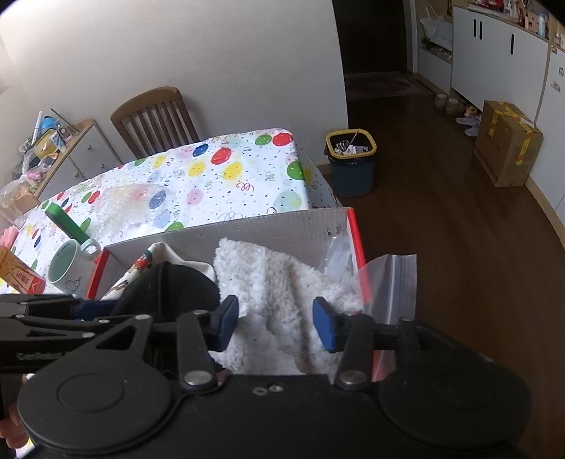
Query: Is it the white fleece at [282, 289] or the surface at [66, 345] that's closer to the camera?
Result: the surface at [66, 345]
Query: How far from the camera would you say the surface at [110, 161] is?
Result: ~117.5 cm
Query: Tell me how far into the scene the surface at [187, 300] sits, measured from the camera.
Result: ~20.1 cm
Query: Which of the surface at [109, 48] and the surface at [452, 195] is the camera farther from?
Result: the surface at [452, 195]
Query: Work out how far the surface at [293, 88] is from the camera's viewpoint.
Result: ~104.7 cm
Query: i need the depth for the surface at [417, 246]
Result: ~106.4 cm
